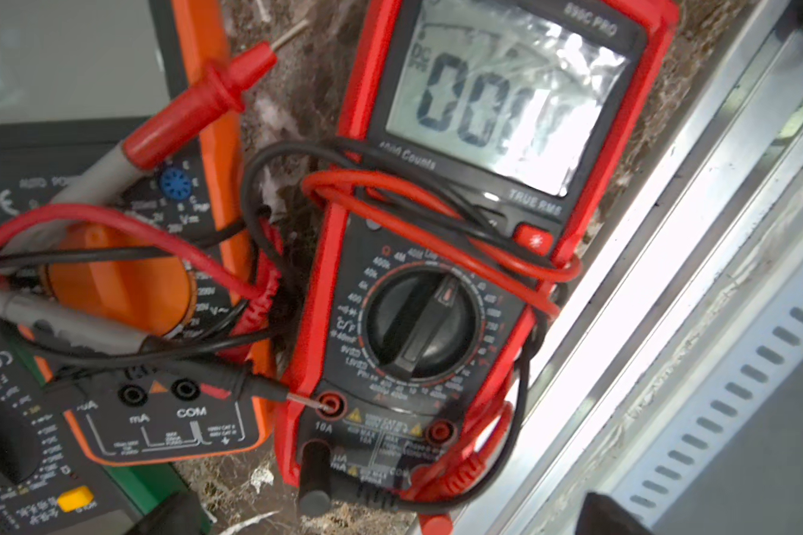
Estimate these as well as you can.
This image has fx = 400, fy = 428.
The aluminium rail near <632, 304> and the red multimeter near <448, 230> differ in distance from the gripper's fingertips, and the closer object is the red multimeter.
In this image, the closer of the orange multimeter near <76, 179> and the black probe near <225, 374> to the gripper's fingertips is the black probe.
